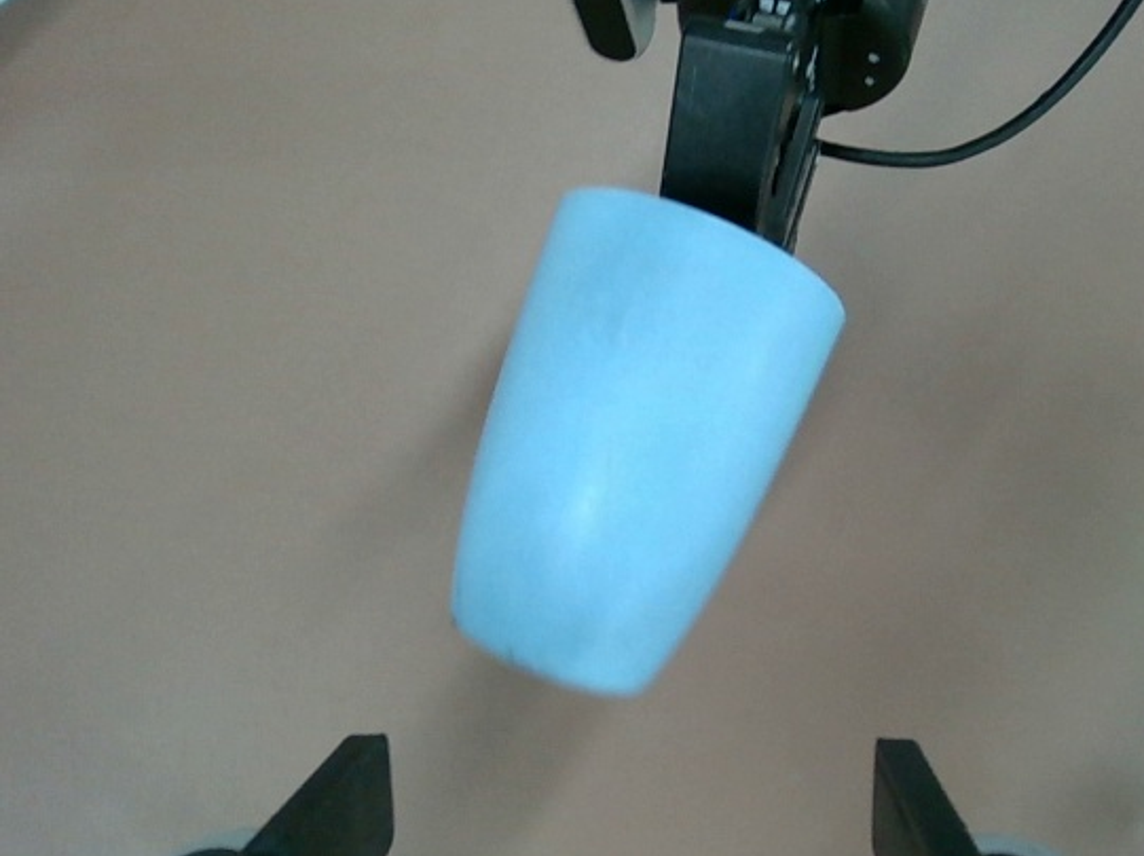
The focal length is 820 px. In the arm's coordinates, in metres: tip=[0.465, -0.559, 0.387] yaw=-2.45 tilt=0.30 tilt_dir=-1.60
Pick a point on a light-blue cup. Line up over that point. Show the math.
Light-blue cup: at (669, 351)
Spot straight below the gripper: (555, 653)
Offset right in the image ≈ 0.015 m
Offset up in the image ≈ 0.099 m
Image right, in the arm's axes = (cos(yaw), sin(yaw)) = (cos(-2.45), sin(-2.45)) = (-0.770, -0.638)
Image up, in the arm's axes = (-sin(yaw), cos(yaw)) = (0.638, -0.770)
Move = offset right · image right + offset up · image up = 0.015 · (-0.770, -0.638) + 0.099 · (0.638, -0.770) = (0.052, -0.086) m
Target = tip + move = (0.465, -0.559) + (0.052, -0.086) = (0.517, -0.645) m
Distance to move = √(0.052² + (-0.086)²) = 0.100 m
Lined up to begin with (within 0.02 m)? 0.100 ≥ 0.02, so no
